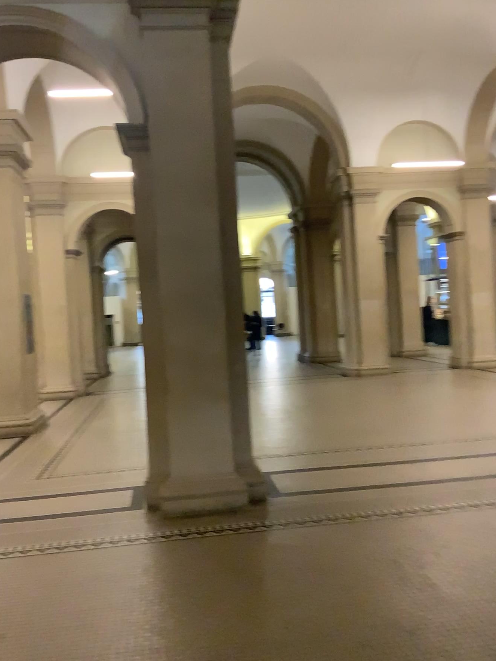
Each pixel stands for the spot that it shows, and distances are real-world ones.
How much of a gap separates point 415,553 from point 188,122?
3615 mm

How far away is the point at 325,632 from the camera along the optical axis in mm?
2942

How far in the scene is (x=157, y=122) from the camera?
4822 mm

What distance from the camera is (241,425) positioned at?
195 inches

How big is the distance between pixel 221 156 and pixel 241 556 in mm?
3038

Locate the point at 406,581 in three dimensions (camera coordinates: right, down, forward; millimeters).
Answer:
(887, 1405, 3385)

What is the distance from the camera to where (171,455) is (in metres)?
4.88

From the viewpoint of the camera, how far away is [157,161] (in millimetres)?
4804

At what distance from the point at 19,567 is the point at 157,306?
2117 millimetres

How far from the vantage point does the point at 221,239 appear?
189 inches

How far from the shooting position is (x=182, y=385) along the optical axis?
4.89m

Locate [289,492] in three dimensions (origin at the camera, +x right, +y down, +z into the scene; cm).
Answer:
(34, 135, 502)

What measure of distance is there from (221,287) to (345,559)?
2233 mm

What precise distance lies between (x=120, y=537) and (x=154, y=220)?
95.7 inches

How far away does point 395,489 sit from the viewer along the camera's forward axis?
493cm

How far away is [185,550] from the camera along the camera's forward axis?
4002 mm

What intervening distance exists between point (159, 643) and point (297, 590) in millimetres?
830

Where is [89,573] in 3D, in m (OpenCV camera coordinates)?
(-0.98, 1.51, 3.73)
